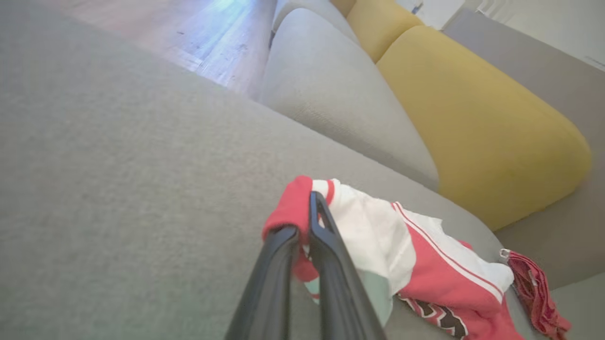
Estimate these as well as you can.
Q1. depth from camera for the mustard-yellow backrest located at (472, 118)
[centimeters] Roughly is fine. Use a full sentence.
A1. Measured from the camera, the mustard-yellow backrest located at (472, 118) is 75 cm away.

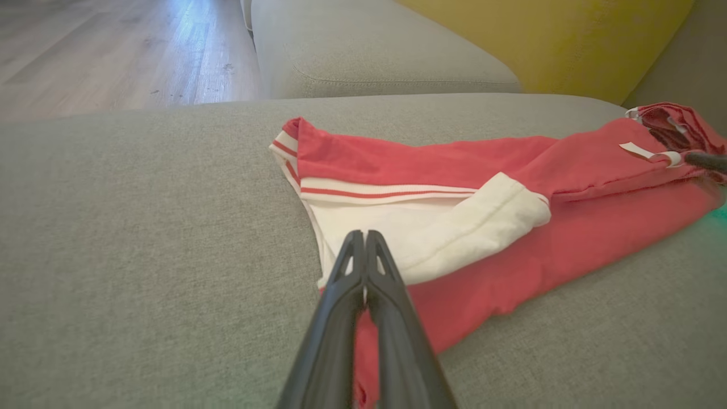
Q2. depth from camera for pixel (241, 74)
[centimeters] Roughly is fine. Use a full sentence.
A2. Measured from the camera, pixel (241, 74) is 126 cm away.

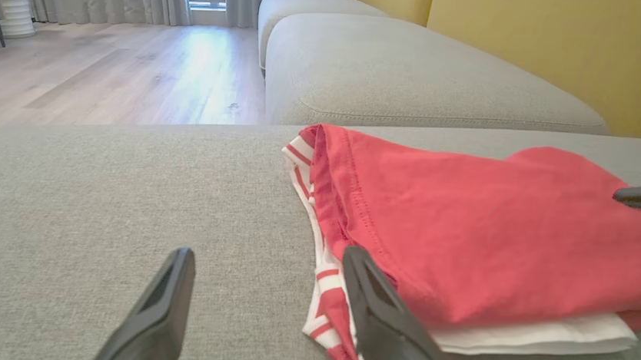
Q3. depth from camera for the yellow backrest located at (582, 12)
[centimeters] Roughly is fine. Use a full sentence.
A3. Measured from the camera, the yellow backrest located at (582, 12) is 84 cm away.

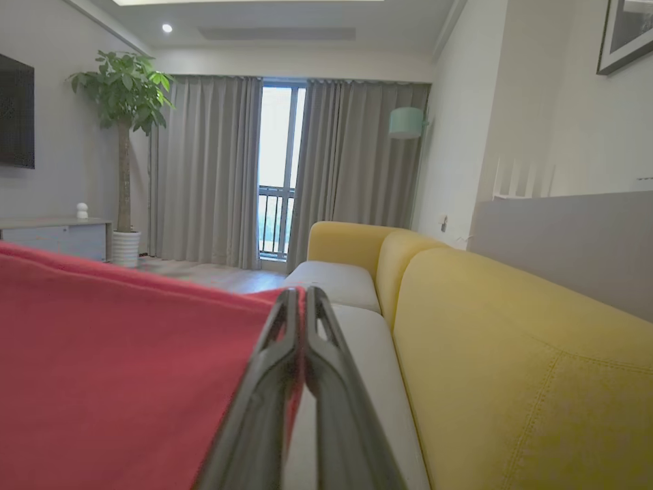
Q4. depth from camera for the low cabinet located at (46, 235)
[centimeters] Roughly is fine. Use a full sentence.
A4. Measured from the camera, the low cabinet located at (46, 235) is 214 cm away.

